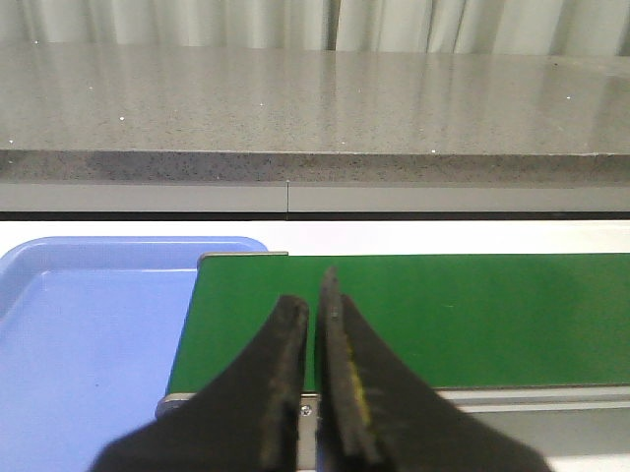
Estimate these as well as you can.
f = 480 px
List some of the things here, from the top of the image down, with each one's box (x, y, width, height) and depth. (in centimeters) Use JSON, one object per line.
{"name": "blue plastic tray", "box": [0, 237, 266, 235], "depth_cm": 43.5}
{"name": "green panel", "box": [168, 254, 462, 139], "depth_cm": 36.4}

